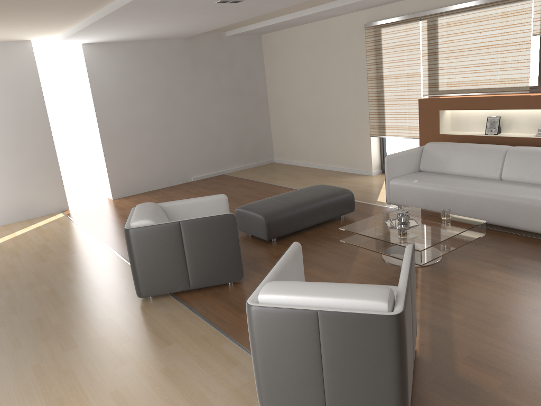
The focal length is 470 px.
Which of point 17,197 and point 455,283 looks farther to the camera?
point 17,197

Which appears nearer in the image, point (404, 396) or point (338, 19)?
point (404, 396)

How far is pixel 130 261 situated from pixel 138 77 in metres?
4.90

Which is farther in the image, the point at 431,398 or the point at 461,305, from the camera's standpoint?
the point at 461,305

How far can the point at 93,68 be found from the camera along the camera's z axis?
24.3ft

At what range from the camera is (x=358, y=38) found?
23.4 ft

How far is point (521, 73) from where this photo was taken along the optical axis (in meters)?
5.31

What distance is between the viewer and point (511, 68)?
539 centimetres

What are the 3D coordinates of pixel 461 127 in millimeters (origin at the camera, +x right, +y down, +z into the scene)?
(2552, -1006, 6261)

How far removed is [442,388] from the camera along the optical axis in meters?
2.51

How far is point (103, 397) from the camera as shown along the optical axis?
2.75 metres

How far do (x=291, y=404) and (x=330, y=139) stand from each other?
6.30 meters

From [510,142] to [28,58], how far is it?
21.9 ft

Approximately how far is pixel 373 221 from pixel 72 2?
11.7 ft

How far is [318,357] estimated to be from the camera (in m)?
2.19

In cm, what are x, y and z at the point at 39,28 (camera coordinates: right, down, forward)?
(-288, -218, 584)

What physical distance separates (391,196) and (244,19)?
321 cm

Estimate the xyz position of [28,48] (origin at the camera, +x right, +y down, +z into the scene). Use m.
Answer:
(-3.53, -2.25, 6.85)

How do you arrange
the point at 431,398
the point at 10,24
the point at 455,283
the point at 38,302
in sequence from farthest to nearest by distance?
the point at 10,24, the point at 38,302, the point at 455,283, the point at 431,398

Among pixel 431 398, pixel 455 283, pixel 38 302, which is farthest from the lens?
pixel 38 302

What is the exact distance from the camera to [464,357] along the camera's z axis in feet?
9.02

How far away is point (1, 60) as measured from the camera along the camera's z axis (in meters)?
6.68

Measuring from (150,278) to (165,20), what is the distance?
3.46 meters
